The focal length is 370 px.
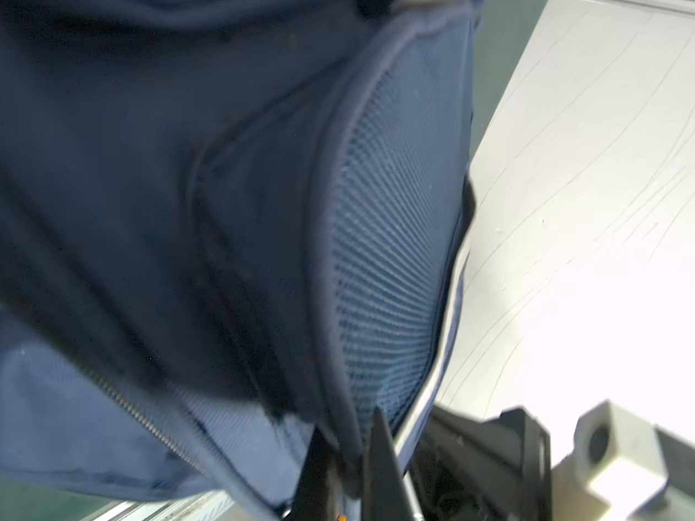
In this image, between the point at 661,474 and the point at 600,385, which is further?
the point at 600,385

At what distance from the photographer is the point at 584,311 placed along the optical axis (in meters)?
0.670

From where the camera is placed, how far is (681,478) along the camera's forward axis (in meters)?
0.172

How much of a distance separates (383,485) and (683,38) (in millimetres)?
841

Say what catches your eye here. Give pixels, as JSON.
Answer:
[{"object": "ribbed mesh side pocket", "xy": [390, 250]}]

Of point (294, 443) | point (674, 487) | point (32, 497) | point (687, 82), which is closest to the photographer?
point (294, 443)

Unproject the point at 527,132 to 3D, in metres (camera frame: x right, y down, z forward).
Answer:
(0.345, -0.231, 0.696)

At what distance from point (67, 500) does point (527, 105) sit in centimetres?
80.7

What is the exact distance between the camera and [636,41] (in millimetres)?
615

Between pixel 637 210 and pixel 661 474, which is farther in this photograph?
pixel 637 210

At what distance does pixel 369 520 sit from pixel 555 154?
756mm

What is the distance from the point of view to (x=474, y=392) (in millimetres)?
768

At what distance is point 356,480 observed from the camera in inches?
3.46

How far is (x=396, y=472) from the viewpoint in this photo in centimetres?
7.6

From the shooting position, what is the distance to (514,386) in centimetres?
73.2

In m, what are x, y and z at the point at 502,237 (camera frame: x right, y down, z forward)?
(0.303, -0.044, 0.726)

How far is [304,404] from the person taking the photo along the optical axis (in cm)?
9.5

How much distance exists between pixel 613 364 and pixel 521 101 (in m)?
0.472
